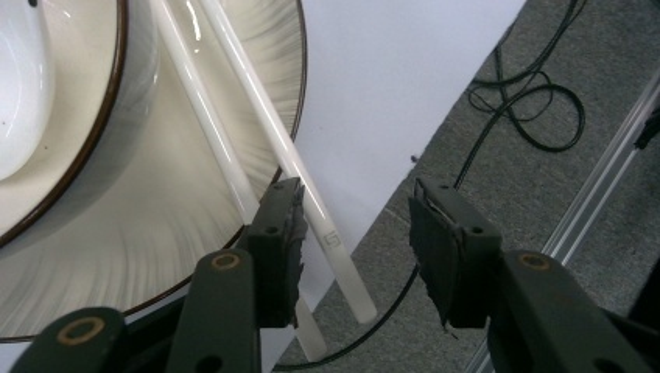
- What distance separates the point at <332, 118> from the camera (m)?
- Measured from the camera, the point at <332, 118> is 0.150m away.
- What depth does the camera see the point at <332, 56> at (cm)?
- The distance from the camera to the point at <332, 56> is 14.9cm.
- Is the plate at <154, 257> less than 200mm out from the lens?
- yes
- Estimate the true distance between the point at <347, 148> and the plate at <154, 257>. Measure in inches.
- The point at <347, 148> and the plate at <154, 257> sit about 3.5in from each other.
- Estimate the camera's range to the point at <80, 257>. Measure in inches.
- In this image, the depth of the point at <80, 257> is roughly 4.8in.
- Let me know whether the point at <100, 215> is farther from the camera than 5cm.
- yes
